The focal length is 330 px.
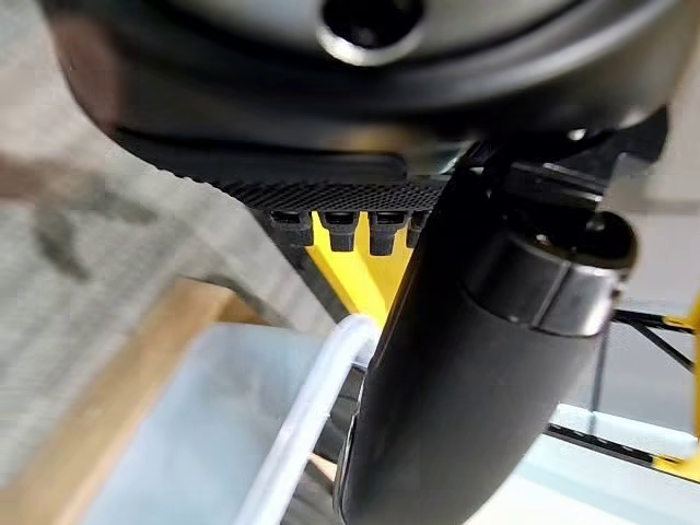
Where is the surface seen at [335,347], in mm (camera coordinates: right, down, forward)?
(-37, 88, 401)

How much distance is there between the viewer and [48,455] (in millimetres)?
493

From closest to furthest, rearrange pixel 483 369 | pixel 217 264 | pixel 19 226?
pixel 483 369
pixel 19 226
pixel 217 264

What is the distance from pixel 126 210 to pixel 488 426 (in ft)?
2.297

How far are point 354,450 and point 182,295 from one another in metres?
0.619

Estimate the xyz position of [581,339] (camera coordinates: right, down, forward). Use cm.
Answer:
(3.6, 1.1, 5.6)

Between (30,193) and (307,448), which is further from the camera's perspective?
(30,193)

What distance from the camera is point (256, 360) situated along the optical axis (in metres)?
0.457

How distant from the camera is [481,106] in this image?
46 millimetres

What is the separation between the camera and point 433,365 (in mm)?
67

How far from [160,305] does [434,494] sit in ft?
2.208

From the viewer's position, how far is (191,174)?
2.68 inches

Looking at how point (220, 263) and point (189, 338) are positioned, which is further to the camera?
point (220, 263)

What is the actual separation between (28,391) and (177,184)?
1.363ft

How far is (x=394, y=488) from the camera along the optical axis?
3.60 inches

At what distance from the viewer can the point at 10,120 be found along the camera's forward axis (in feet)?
1.472

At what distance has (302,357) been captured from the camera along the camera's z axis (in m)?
0.418

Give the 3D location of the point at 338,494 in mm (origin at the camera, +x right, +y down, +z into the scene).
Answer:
(-10, 86, 129)

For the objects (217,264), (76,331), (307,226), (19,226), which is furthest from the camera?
(217,264)

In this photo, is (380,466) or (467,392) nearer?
(467,392)

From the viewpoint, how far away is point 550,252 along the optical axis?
0.050 meters

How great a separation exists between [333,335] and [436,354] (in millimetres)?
360

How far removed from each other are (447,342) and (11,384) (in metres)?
0.705
